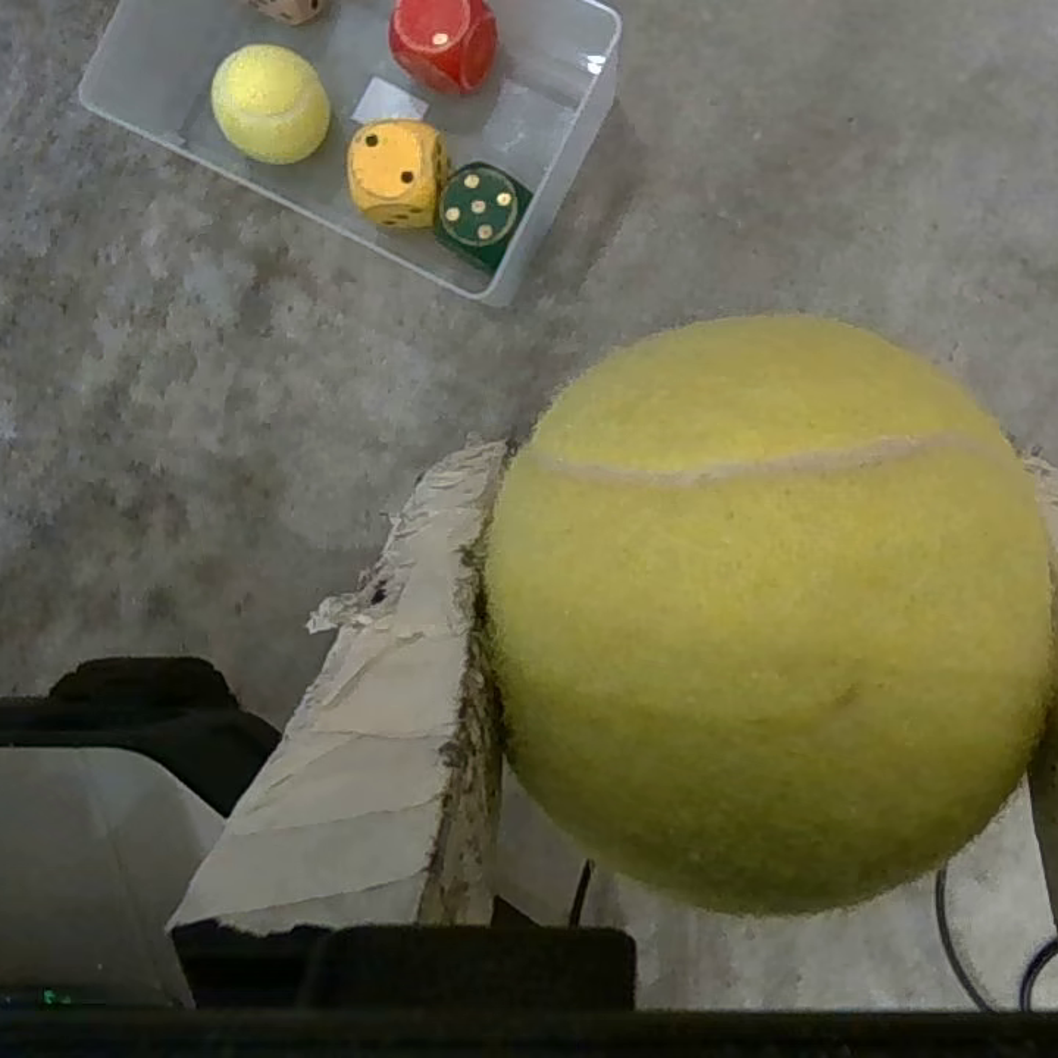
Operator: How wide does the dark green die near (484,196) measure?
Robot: 4.6 centimetres
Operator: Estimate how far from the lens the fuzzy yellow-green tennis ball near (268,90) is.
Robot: 53.9 centimetres
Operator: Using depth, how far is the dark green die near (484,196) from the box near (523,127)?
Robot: 7.9 centimetres
